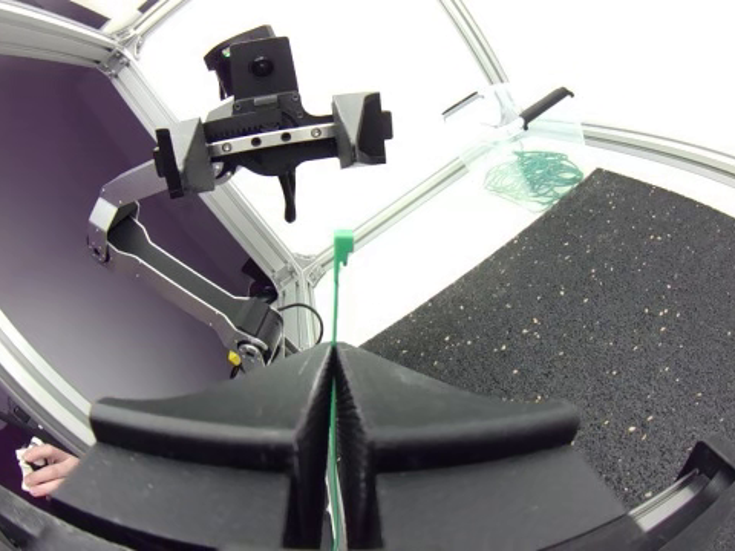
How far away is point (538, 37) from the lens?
21.16 inches

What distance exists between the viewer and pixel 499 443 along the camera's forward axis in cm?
4.0

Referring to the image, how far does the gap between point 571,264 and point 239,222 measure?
0.67 meters

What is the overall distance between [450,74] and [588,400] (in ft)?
2.56

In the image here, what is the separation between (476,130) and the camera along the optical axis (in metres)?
0.50

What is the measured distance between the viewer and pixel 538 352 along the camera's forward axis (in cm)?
34.6

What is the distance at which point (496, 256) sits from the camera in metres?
0.51

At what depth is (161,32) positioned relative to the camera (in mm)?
559

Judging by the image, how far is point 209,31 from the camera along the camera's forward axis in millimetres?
591

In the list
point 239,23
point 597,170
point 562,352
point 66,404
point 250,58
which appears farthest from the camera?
point 239,23

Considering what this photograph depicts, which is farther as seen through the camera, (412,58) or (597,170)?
(412,58)

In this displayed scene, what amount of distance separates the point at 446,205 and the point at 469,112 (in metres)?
0.21

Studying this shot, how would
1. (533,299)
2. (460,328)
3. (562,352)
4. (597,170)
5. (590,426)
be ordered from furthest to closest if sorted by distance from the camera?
1. (597,170)
2. (460,328)
3. (533,299)
4. (562,352)
5. (590,426)

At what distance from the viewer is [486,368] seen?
375 millimetres

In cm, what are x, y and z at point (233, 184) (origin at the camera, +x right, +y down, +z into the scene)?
(-30.9, -21.1, 74.6)

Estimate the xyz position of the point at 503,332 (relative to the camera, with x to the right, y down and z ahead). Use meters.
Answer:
(0.165, 0.070, 0.398)

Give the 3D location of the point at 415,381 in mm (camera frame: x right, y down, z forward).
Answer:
(10, 21, 66)

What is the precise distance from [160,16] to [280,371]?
86.5 centimetres

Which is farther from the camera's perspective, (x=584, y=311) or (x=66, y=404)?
(x=584, y=311)

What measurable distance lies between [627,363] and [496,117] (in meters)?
0.60

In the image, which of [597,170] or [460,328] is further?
[597,170]

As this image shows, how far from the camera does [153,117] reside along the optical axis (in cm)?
61.4

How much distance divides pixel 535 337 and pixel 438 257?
0.945 feet
